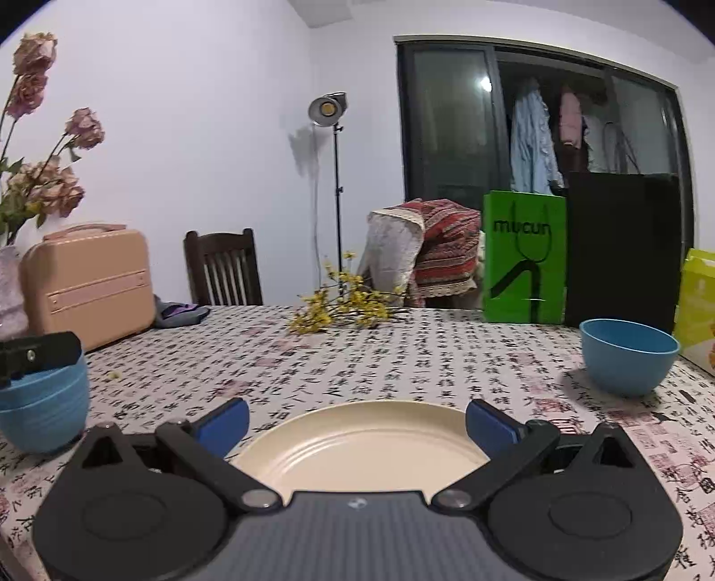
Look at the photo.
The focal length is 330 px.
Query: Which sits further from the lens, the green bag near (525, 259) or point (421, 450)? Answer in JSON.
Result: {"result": "green bag near (525, 259)"}
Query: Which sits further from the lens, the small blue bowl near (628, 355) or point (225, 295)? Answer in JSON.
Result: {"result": "point (225, 295)"}
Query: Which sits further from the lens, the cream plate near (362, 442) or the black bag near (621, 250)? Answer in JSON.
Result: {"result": "black bag"}
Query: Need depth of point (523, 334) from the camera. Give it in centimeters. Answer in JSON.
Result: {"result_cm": 58.1}
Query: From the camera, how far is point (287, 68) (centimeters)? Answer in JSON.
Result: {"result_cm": 154.1}
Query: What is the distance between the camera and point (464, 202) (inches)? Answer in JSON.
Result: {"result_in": 78.8}
